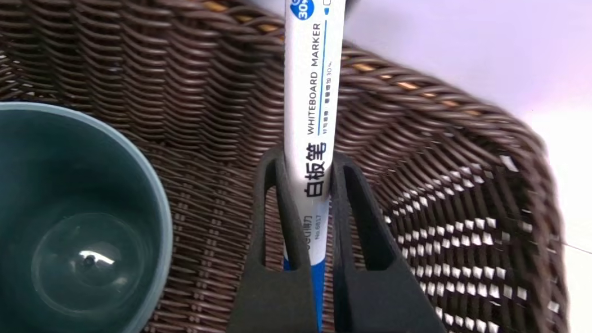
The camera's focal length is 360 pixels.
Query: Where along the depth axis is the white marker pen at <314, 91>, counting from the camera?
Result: 10.7 cm from the camera.
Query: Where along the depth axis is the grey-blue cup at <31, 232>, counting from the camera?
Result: 15.9 cm from the camera.
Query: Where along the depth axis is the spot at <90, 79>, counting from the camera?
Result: 17.5 cm from the camera.
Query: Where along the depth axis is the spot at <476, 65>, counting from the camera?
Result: 15.2 cm from the camera.
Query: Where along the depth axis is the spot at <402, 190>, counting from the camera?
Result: 21.7 cm from the camera.
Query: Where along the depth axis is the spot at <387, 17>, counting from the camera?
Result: 13.9 cm from the camera.
